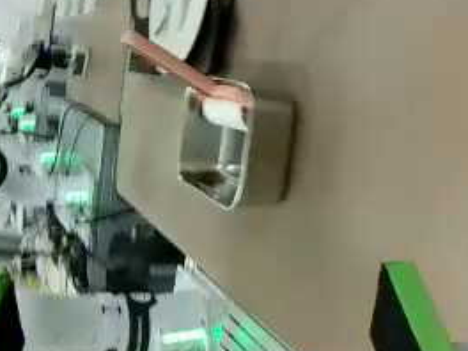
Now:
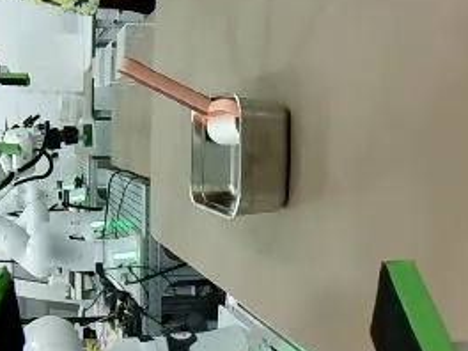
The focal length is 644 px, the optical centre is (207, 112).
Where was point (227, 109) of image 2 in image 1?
[233, 96]
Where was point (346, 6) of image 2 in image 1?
[379, 17]
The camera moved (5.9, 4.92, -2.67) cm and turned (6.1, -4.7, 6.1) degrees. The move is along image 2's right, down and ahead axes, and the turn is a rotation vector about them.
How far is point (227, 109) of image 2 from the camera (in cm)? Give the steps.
In image 1: (233, 96)
Lens distortion: small
Without the rotation = (233, 96) rotated by (-6.1, 4.7, -6.1) degrees = (288, 159)
Shift in x = 288 - 227 = 61 px
Pixels from centre = 288 - 207 = 81 px
Depth = (focal length × move right - pixels from centre × move ahead) / shift = (644 × 5.9 - 81 × (-2.67)) / 61 = (3799.6 - (-216.27)) / 61 = 4015.87 / 61 = 65.8 cm
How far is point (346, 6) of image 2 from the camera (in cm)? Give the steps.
In image 1: (379, 17)
Lens distortion: too large to triangulate
Depth ≈ 53.3 cm
